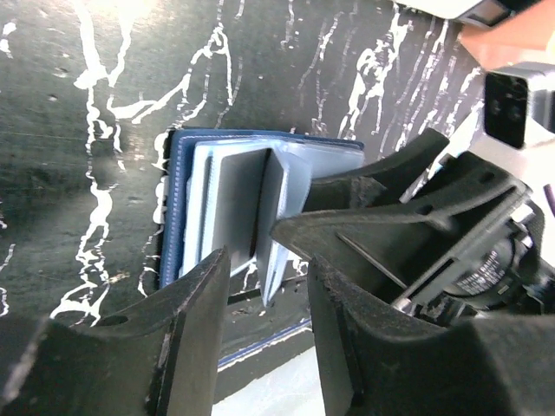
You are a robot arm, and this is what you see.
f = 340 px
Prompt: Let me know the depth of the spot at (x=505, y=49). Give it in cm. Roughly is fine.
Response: around 38 cm

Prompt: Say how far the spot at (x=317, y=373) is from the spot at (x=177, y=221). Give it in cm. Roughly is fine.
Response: around 43 cm

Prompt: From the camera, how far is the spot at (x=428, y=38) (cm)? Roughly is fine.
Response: around 34 cm

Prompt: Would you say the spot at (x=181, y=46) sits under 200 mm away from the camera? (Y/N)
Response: Y

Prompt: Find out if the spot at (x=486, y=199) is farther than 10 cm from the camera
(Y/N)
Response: Y

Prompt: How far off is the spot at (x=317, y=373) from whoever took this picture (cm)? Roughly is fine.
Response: around 53 cm

